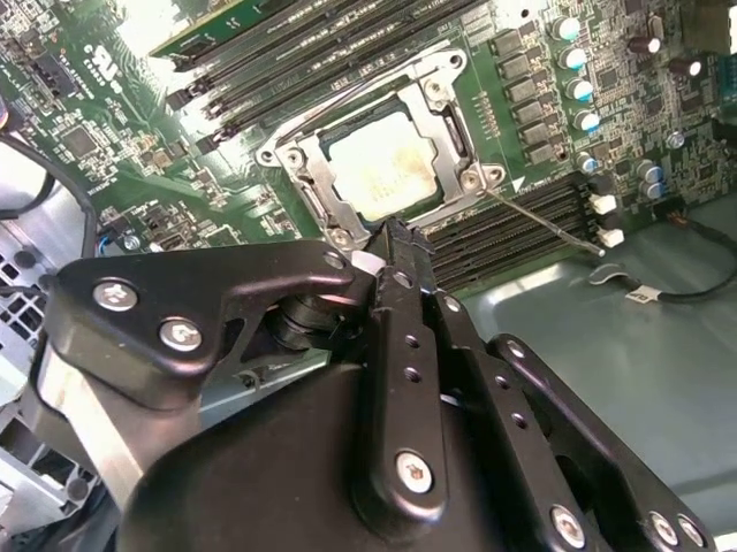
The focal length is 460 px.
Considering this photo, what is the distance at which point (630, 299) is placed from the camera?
21.2 cm

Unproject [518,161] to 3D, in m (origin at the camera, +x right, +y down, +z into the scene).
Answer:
(0.072, -0.053, 0.217)

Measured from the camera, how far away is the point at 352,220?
0.735 feet

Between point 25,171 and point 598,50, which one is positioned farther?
point 25,171

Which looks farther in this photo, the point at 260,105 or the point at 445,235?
the point at 445,235

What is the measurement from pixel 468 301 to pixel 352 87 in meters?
0.13

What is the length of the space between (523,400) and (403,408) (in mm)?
30

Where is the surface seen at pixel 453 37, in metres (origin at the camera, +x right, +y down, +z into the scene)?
(0.036, -0.098, 0.188)

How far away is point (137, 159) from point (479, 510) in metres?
0.21

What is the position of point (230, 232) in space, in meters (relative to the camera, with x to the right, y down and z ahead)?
(-0.070, -0.021, 0.235)

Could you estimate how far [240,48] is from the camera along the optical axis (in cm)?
18.6

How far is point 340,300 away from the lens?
10.8 cm

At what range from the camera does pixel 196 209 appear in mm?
228

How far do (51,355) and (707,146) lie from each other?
0.27 meters

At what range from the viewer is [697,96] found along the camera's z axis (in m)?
0.20

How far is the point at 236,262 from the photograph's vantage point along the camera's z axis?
9.3cm

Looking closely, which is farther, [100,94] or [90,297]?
[100,94]

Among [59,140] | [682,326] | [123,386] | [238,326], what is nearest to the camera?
[123,386]

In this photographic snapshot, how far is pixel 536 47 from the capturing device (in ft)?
0.62

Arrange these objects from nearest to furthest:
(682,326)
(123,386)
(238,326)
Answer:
(123,386), (238,326), (682,326)

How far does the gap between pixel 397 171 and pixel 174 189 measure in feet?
0.36

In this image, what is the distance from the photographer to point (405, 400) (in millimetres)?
75

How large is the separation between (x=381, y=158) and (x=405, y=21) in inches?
2.20
